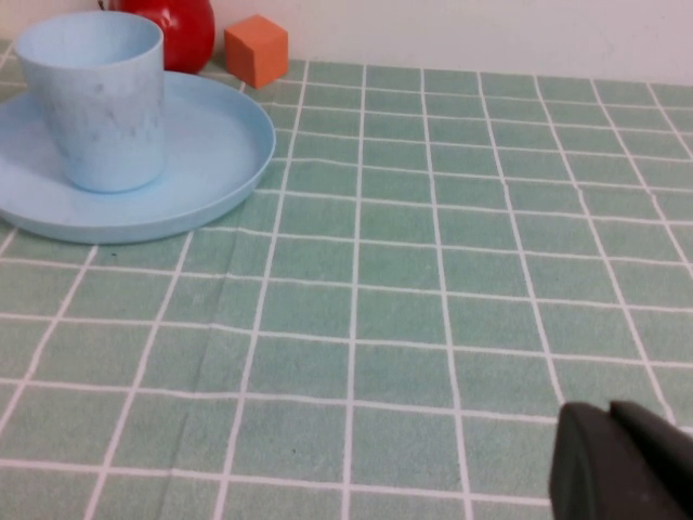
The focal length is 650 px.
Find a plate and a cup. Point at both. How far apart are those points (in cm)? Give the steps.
Plate: pixel (218, 152), depth ~ 45.1 cm
Cup: pixel (95, 100), depth ~ 35.0 cm
Difference across the image ~ 4.7 cm
Depth difference = 45.1 - 35.0 = 10.1 cm
Total distance = sqrt(difference across the image**2 + depth difference**2) = sqrt(4.7**2 + 10.1**2) = 11.1 cm
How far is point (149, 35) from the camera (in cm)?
38.4
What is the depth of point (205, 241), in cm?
38.3
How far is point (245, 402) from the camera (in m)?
0.301
